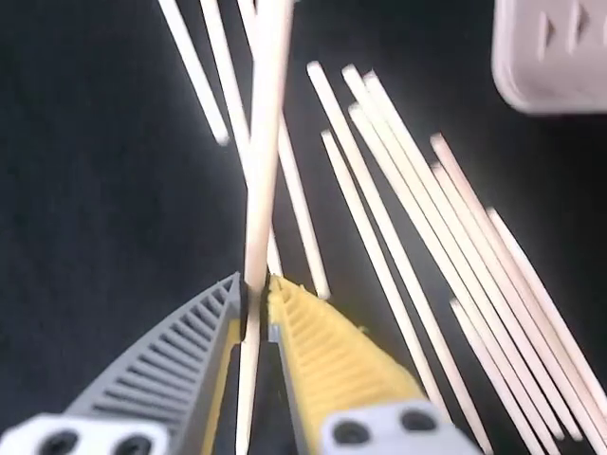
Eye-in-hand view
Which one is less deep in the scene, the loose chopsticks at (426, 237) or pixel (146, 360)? pixel (146, 360)
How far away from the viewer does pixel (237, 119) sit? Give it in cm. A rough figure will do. 18cm
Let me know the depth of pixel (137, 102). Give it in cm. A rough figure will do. 17cm
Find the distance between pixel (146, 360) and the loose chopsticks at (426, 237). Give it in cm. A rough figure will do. 13cm
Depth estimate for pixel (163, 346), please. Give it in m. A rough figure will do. 0.10m
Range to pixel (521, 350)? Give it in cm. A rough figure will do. 20cm
